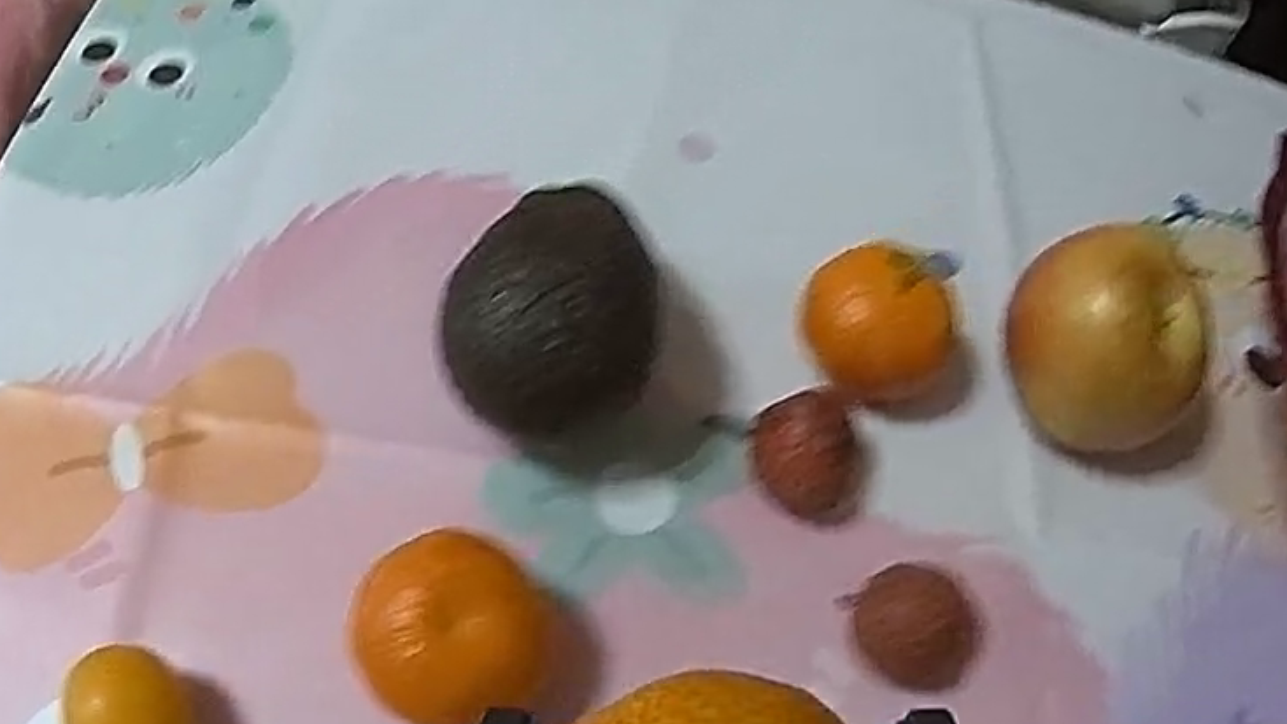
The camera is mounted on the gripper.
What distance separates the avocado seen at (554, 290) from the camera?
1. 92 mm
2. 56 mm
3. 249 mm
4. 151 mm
3
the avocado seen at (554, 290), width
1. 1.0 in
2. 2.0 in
2
